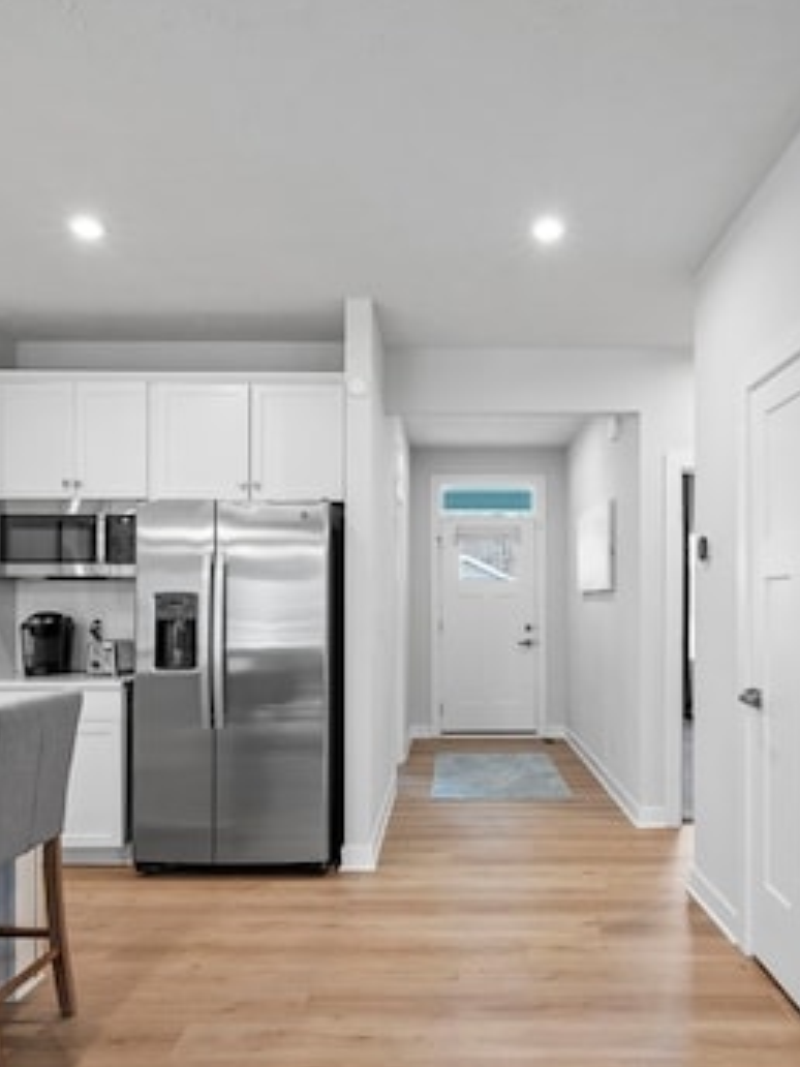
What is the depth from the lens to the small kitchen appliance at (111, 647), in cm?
501.2
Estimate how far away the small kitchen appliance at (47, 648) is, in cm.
485.9
